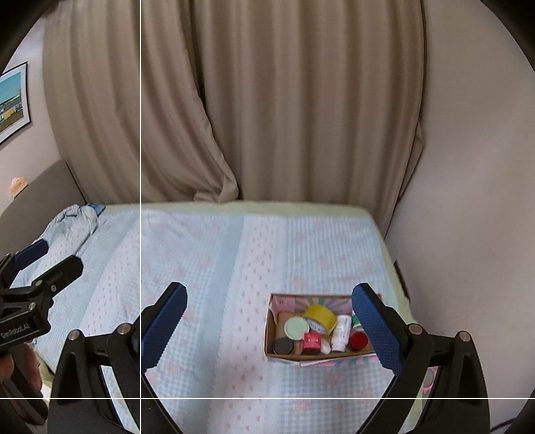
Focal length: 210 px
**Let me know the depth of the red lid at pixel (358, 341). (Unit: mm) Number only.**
448

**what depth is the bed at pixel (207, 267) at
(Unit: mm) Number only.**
707

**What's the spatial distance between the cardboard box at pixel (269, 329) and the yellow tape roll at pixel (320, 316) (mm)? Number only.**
131

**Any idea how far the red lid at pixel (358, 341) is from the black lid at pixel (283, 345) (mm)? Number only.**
205

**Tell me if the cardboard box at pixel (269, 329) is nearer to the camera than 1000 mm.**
yes

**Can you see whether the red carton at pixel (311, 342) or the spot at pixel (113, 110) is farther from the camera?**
spot at pixel (113, 110)

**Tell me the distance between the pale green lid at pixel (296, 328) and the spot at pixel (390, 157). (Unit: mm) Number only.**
833

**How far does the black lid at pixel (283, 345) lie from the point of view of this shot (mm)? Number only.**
456

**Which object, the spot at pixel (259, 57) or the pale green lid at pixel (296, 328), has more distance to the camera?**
spot at pixel (259, 57)

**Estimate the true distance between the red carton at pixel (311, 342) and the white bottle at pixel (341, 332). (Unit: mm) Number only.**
109

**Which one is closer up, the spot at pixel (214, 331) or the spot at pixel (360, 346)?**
spot at pixel (360, 346)

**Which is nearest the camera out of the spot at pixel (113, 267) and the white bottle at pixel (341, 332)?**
white bottle at pixel (341, 332)

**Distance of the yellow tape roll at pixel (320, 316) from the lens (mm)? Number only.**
477

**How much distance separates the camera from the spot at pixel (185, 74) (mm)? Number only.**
548

